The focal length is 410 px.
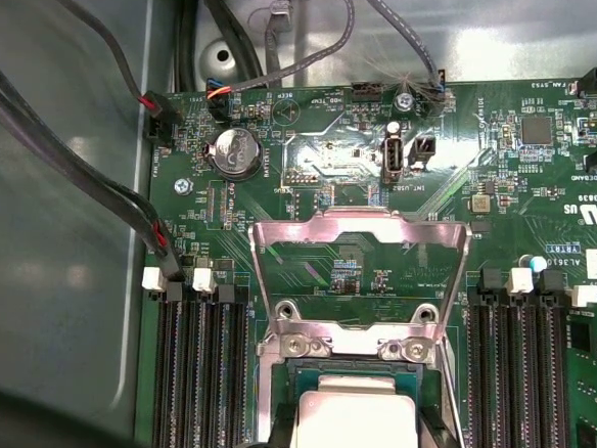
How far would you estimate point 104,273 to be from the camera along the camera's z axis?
6.00 inches

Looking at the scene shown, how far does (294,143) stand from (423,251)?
0.069m

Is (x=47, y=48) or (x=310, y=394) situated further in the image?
(x=310, y=394)

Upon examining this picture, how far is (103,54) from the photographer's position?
0.152 m

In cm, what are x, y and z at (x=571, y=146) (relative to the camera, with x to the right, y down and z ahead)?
(10.7, -3.0, 15.7)

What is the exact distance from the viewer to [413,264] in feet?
0.520

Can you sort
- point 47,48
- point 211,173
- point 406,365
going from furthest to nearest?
point 211,173 > point 406,365 > point 47,48

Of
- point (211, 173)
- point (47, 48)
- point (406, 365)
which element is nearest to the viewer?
point (47, 48)

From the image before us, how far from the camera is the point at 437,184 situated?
0.162m

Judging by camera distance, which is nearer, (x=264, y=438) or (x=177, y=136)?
(x=264, y=438)

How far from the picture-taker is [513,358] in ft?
0.477

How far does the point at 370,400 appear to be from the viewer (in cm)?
14.5

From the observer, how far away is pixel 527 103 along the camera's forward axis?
0.531ft

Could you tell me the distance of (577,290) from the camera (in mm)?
133

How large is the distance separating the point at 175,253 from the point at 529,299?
0.428ft

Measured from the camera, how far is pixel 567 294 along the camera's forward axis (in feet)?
0.452

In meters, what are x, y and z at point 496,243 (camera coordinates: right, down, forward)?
(0.077, 0.008, 0.156)

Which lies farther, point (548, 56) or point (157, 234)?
point (548, 56)

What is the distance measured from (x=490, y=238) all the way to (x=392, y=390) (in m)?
0.069

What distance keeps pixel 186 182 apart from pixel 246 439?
10.7 centimetres

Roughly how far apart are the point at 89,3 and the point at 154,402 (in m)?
0.151

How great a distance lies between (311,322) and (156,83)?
0.421 ft

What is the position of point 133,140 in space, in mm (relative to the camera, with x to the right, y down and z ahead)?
(-69, -35, 171)
